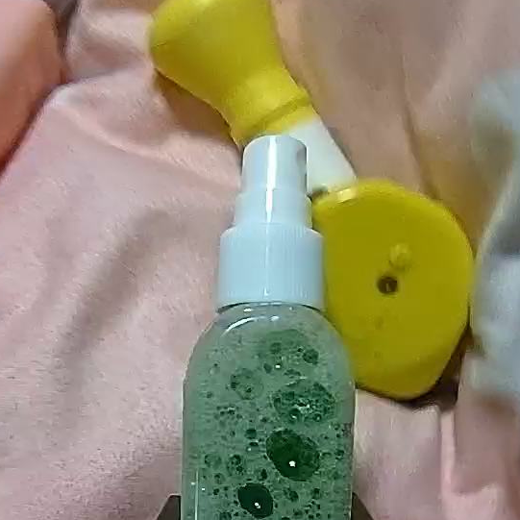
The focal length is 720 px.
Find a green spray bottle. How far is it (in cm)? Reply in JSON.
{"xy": [268, 378], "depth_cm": 11.9}
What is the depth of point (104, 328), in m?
0.173
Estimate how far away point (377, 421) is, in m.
0.175
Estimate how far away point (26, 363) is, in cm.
17.3
